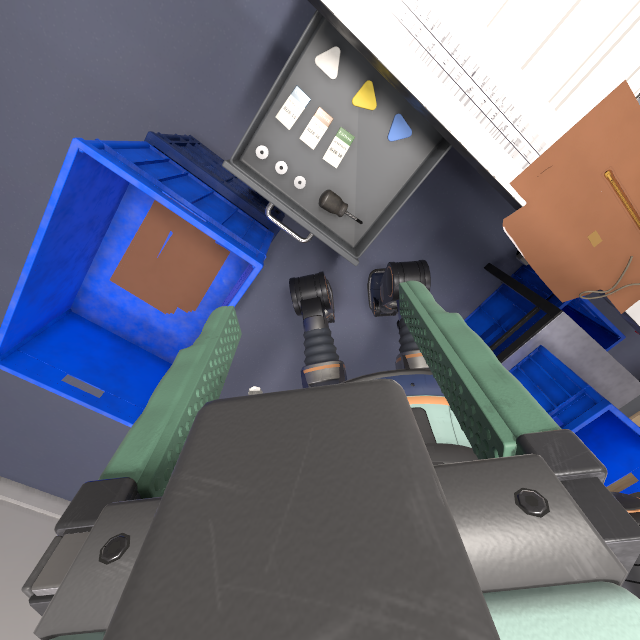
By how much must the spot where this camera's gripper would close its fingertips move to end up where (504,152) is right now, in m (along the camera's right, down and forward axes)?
(0.276, -0.244, 0.333)

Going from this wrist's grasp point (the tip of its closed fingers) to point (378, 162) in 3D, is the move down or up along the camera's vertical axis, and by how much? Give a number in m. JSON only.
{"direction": "up", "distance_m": 0.274}

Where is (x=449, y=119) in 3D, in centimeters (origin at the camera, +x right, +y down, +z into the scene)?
(18.5, -28.6, 47.9)

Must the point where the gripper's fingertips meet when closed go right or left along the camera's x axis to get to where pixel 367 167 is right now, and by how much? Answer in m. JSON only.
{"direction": "right", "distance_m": 0.086}

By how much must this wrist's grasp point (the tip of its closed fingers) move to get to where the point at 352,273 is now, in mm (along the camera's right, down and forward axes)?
(134, -185, 1206)

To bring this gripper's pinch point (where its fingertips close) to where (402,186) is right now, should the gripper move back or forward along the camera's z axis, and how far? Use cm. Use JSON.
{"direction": "forward", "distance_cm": 44.8}

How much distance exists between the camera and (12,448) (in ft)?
5.811

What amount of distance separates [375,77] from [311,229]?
258 mm

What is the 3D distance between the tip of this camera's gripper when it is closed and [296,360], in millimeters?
1413

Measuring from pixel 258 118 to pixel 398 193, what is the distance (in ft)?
0.891

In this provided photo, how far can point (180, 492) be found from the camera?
0.037m

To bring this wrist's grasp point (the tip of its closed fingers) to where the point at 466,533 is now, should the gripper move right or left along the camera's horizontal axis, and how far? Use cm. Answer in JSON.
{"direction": "right", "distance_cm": 2.3}

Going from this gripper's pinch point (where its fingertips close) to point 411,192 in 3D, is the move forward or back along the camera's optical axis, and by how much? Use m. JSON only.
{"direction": "forward", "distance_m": 0.399}

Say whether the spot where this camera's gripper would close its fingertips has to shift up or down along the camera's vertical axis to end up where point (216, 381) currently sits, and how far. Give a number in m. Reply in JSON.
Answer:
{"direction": "down", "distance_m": 0.029}

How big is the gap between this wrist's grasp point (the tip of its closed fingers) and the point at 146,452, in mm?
101

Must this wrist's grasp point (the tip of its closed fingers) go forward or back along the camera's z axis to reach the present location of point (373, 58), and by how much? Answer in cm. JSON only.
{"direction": "forward", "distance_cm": 28.5}

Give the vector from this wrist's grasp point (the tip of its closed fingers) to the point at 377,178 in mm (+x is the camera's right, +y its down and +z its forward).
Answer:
(105, -251, 441)

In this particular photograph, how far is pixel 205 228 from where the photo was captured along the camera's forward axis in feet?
2.191

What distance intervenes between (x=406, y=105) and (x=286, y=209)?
0.861 feet

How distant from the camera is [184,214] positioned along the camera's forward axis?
65.4cm
